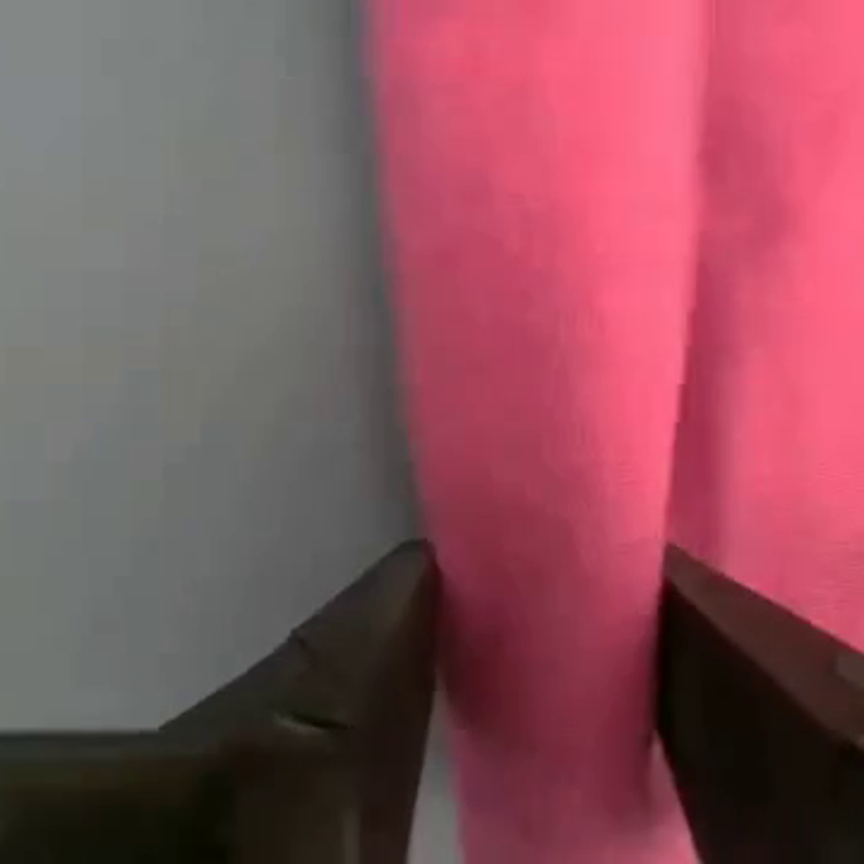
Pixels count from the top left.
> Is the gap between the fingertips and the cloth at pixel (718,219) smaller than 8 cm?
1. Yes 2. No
1
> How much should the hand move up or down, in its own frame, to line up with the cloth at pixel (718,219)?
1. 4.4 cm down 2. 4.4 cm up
2
